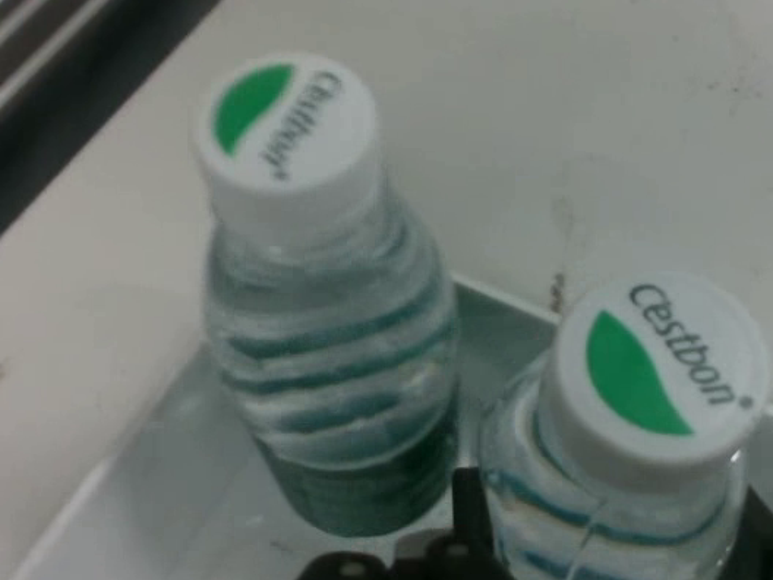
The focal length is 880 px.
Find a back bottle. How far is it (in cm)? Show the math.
Position in the image: (330, 369)
Opposite edges: (205, 303), (452, 287)
Size in pixels = sqrt((452 - 205)**2 + (303 - 287)**2) = 248 px
Physical size ~ 5.2 cm
Depth = focal length * physical size / size in pixels = 880 * 5.2 / 248 = 18.5 cm
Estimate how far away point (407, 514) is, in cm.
25.5
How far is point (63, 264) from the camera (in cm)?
34.4
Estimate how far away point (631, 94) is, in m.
0.374
